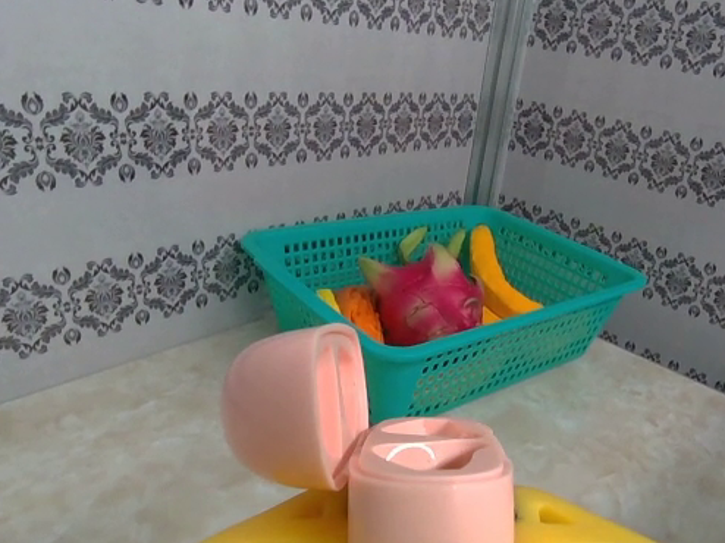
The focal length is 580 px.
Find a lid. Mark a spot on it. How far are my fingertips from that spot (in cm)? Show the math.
Where the fingertips would meet: pixel (432, 520), depth ~ 9.4 cm
Lid: pixel (295, 404), depth ~ 8.0 cm
Ahead = object depth - fingertip depth = 8.0 - 9.4 = -1.4 cm
Right of the fingertips ~ -1.9 cm
Down from the fingertips ~ -2.1 cm
Straight-line distance = sqrt(ahead**2 + right**2 + down**2) = sqrt((-1.4)**2 + (-1.9)**2 + (-2.1)**2) = 3.2 cm
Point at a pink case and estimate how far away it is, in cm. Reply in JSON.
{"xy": [432, 495], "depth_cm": 6.8}
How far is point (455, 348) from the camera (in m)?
0.456
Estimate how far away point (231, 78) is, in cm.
50.6
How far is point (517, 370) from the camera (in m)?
0.557
